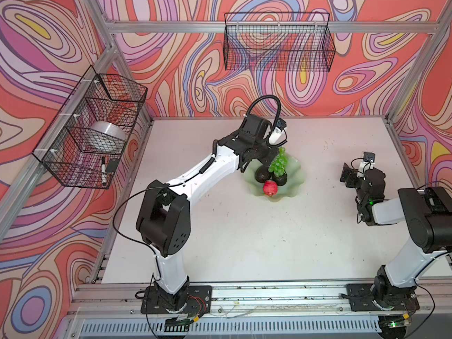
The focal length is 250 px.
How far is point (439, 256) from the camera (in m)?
0.530
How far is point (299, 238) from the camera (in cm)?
87.1
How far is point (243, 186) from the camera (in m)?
0.969
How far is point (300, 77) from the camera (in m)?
1.122
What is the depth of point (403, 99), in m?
1.184
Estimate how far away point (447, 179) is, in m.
0.911
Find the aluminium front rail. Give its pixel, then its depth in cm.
(305, 303), 74.8 cm
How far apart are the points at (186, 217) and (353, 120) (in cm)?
103.4
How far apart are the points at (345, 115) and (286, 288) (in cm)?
85.2
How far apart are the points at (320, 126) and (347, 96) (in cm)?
19.0
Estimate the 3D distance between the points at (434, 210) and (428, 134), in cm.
56.0
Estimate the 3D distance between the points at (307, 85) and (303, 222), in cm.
60.2
